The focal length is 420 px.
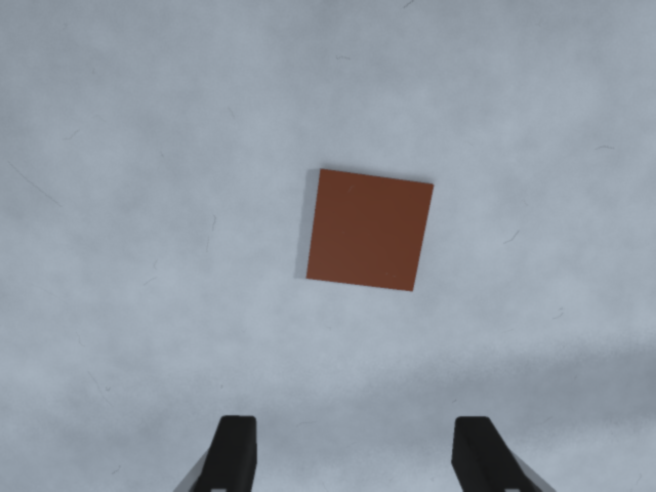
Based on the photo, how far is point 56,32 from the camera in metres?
0.246

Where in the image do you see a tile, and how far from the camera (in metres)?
(368, 230), 0.276 metres

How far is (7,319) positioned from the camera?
0.290 meters

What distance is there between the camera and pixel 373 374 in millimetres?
308

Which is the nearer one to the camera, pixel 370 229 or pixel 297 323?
pixel 370 229

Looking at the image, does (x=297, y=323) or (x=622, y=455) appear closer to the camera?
(x=297, y=323)

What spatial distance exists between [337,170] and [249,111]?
0.217ft

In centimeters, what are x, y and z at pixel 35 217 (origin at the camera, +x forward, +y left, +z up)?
(27.3, 19.1, 1.8)

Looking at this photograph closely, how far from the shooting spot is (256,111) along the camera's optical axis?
26.0 cm

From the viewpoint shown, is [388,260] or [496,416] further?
[496,416]

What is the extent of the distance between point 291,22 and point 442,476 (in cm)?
34.5

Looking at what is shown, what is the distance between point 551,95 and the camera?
0.262m

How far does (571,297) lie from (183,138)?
285mm

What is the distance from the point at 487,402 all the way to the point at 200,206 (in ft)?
0.831

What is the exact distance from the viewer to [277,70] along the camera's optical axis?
0.835ft

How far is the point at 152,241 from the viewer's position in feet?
0.916

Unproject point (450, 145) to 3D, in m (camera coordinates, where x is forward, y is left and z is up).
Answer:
(0.268, -0.079, 0.065)

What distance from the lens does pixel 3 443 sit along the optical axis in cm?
31.5
